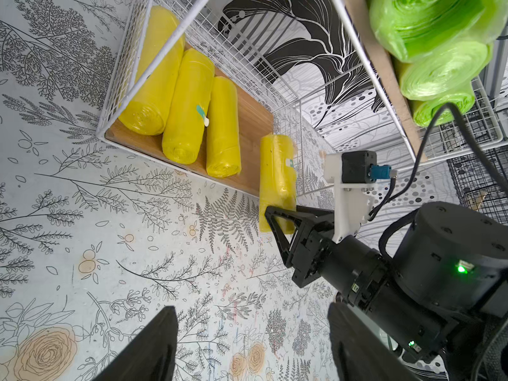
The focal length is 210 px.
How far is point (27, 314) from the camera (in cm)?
16.7
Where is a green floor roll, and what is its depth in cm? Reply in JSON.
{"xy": [460, 96], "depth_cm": 17.9}
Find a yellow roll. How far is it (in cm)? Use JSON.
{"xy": [182, 137], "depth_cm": 24.2}
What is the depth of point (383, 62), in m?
0.141
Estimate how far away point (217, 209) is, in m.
0.328
